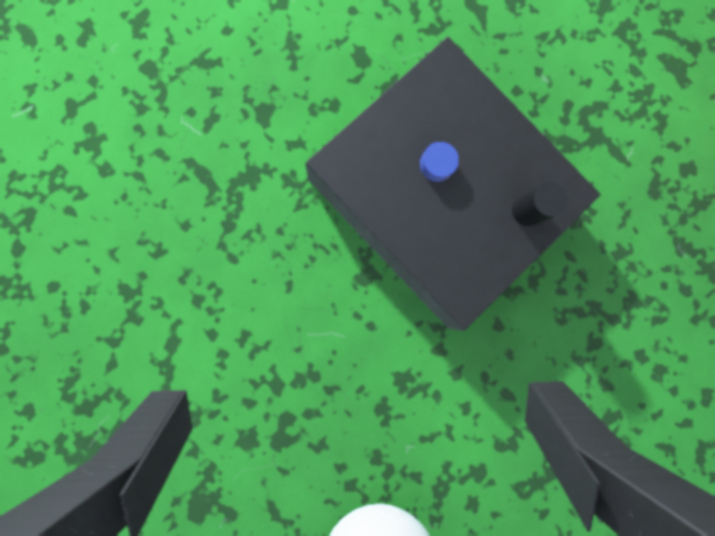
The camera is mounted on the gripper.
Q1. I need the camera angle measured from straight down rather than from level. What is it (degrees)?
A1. 6 deg

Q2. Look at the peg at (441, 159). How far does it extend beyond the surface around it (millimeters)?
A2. 8 mm

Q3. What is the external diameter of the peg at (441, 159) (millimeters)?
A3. 16 mm

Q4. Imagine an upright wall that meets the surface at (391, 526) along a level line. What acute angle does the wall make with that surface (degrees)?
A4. 22 deg

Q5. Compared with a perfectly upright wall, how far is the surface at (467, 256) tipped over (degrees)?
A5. 90 deg

